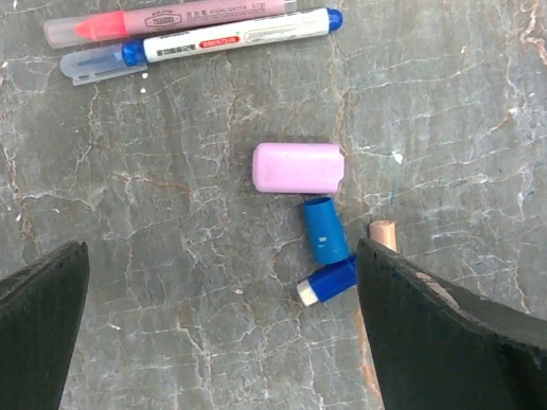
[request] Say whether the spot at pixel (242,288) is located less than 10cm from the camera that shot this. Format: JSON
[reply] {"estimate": false}
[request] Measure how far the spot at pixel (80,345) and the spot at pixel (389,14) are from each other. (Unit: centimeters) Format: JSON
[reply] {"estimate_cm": 23.7}
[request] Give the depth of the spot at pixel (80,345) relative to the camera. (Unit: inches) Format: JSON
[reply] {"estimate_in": 9.8}
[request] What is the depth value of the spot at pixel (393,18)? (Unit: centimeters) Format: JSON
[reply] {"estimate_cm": 22.1}
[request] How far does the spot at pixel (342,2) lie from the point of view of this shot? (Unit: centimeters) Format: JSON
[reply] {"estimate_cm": 21.9}
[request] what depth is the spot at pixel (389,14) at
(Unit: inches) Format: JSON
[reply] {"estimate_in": 8.7}
